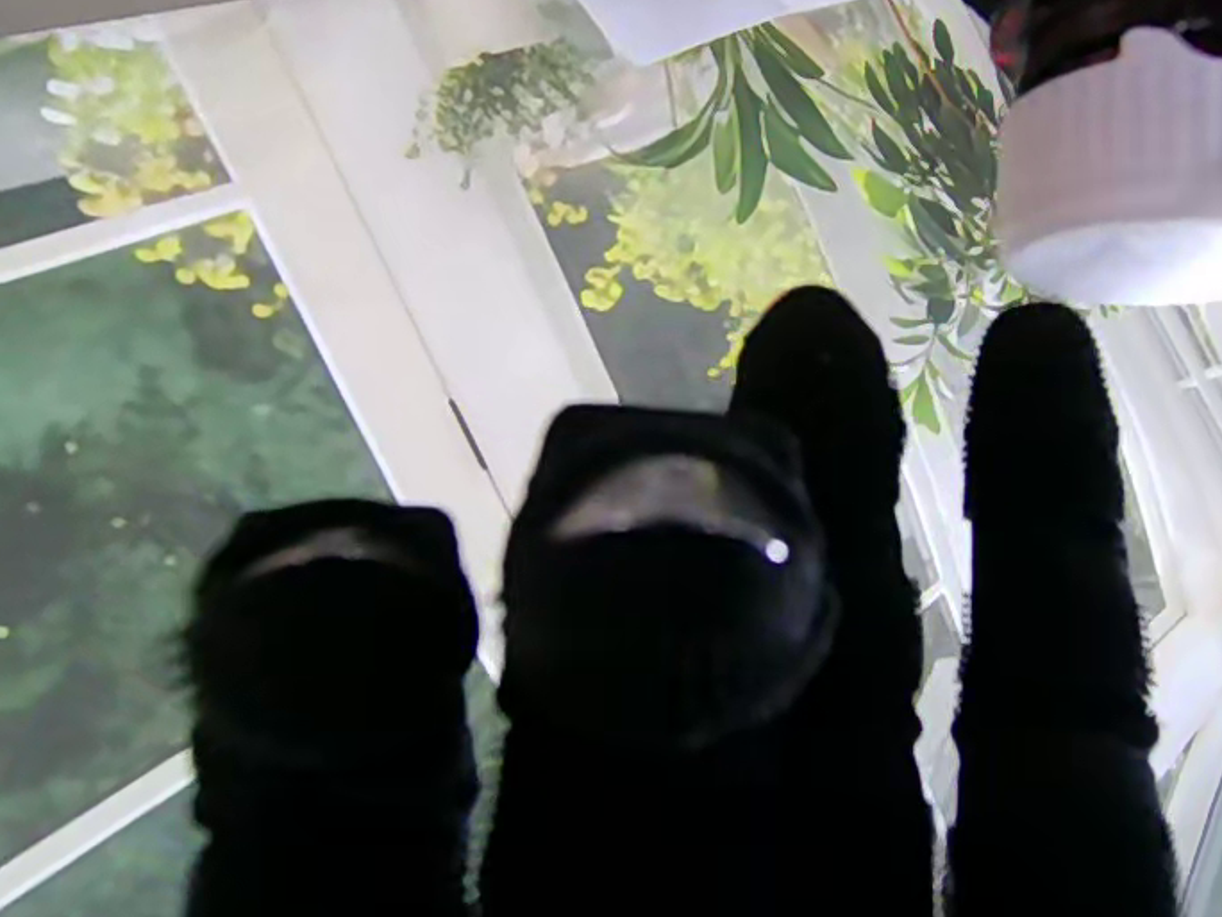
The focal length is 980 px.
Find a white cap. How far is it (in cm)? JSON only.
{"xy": [1158, 211], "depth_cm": 8.5}
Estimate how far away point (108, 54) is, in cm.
41.0
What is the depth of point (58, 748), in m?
0.368
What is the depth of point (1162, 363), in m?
0.951
